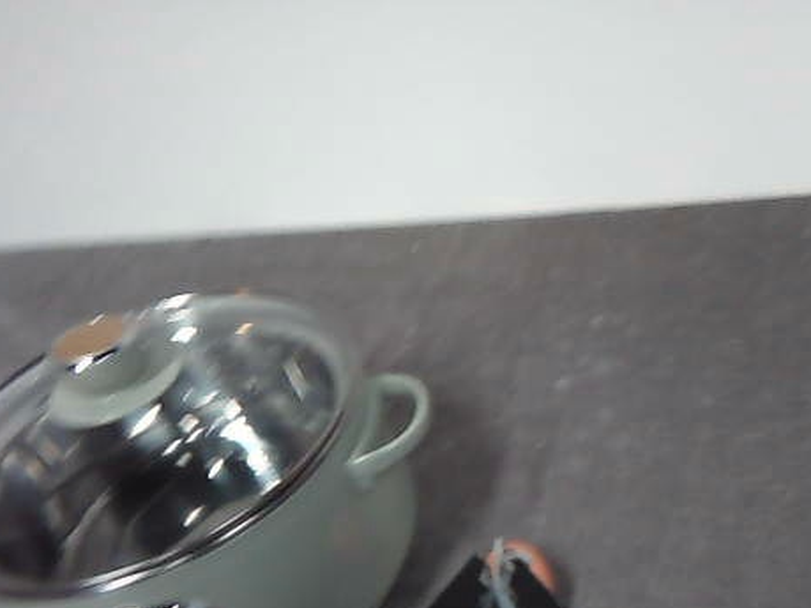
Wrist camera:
Operator: how much left or right till im lined up with the pot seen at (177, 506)
[A] left: 8.3 inches
[B] right: 8.3 inches
Robot: [A]
Operator: Must the jaws be moved left so they line up with the lid?
[A] Yes
[B] No
Robot: [A]
